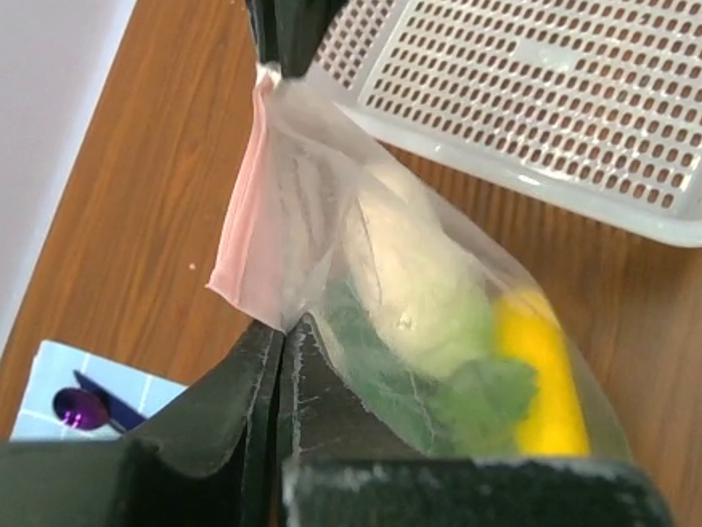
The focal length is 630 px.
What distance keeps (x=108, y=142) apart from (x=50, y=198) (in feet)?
0.30

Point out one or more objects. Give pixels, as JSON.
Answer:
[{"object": "pinkish zipper strip", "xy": [244, 192]}]

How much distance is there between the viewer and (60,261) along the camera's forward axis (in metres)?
0.65

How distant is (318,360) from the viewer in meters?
0.12

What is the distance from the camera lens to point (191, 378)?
1.817ft

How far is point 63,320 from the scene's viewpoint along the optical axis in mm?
629

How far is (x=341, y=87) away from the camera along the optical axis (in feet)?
1.73

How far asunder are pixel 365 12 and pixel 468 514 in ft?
1.77

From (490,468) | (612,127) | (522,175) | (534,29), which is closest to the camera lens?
(490,468)

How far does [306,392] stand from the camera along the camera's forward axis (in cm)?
9.8

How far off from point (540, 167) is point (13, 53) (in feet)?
1.70

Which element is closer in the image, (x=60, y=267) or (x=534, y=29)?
(x=534, y=29)

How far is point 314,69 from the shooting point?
0.50 m

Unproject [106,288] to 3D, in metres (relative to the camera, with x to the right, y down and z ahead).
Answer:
(-0.244, 0.025, 0.616)

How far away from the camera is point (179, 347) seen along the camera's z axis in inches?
22.29

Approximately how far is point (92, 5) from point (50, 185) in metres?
0.21

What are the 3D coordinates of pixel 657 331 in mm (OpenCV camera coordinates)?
(202, 44, 423)

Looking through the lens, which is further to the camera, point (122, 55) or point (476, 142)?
point (122, 55)
